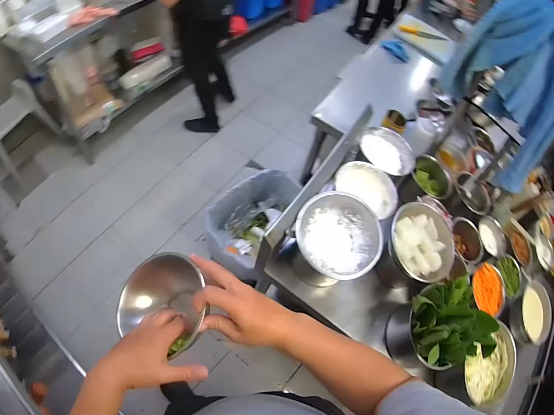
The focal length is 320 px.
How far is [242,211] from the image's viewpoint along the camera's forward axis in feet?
4.21

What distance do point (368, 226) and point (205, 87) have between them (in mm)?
1502

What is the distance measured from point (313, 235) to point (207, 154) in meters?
1.42

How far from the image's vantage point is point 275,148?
6.087ft

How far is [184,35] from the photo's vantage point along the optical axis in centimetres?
155.1

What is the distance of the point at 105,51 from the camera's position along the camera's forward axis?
169.4cm

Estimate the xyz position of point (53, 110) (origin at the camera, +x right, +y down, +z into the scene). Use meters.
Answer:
(-1.301, -0.612, 1.473)

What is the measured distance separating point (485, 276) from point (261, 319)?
2.122 feet

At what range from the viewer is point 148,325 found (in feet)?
1.30

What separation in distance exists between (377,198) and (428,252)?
0.601ft

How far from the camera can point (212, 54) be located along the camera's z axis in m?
1.71

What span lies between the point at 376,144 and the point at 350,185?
0.580ft

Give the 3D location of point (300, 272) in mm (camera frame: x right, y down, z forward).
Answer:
(55, 145, 701)

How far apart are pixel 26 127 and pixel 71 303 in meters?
1.30

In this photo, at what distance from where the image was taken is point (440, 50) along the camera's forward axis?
140.2 cm

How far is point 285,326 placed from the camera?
1.301 feet

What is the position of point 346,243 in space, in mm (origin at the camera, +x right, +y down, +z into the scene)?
(149, 74, 649)

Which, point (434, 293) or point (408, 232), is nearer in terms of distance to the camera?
point (434, 293)

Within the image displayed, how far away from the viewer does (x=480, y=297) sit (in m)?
0.65
